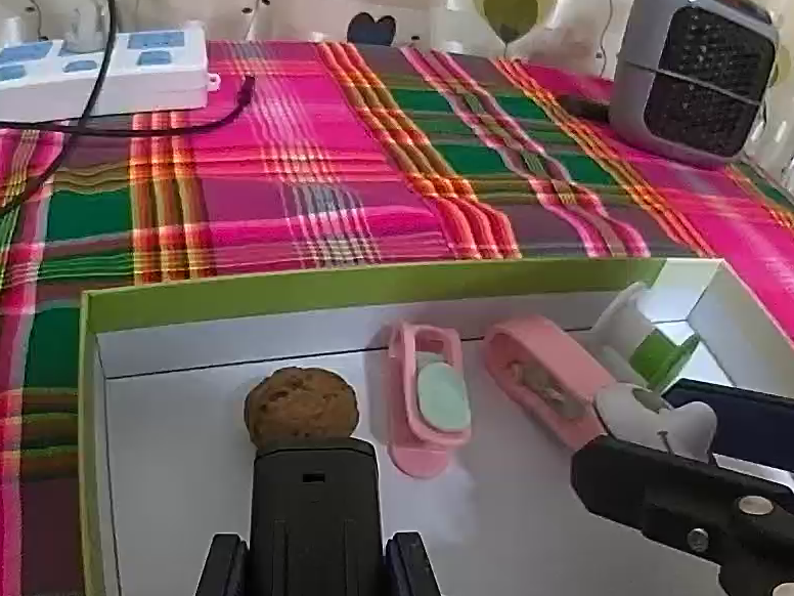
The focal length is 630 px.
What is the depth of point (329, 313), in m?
0.19
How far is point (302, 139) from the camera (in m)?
0.30
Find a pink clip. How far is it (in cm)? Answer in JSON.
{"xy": [533, 358], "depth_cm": 18.3}
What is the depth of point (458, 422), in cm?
16.3
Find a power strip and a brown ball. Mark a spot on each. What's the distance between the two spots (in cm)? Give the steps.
Power strip: pixel (159, 68), depth ≈ 29.7 cm
Brown ball: pixel (290, 405), depth ≈ 16.0 cm
Difference across the image ≈ 19.2 cm
Depth difference = 29.7 − 16.0 = 13.7 cm
Straight-line distance = √(difference across the image² + depth difference²) = √(19.2² + 13.7²) = 23.6 cm
